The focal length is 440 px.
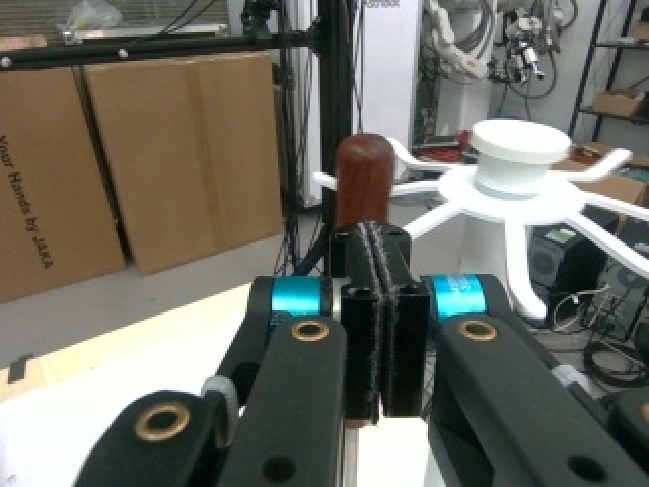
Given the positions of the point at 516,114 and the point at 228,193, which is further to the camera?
the point at 516,114

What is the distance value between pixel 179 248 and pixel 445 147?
1.793 m

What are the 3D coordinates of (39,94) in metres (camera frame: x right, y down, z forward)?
(-1.034, -0.541, 1.577)

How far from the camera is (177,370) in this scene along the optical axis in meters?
0.626

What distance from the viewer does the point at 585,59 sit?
9.262 ft

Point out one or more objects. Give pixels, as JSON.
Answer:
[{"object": "white rack", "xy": [512, 153]}]

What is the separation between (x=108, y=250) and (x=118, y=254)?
0.163 feet

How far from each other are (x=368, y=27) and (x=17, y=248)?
1.850 m

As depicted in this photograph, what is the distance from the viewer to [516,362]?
2.41 inches

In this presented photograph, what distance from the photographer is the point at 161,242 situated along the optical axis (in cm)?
198.3

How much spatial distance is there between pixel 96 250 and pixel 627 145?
3069mm

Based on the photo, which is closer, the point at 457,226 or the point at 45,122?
the point at 45,122

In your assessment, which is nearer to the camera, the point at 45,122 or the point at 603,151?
the point at 45,122

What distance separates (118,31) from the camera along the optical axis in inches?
76.68

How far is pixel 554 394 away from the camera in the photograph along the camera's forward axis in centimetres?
5.5

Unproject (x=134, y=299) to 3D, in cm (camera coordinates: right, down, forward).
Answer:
(-79.0, 23.2, 182.6)

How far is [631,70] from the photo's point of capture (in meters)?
2.667

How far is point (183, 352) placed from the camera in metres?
0.658
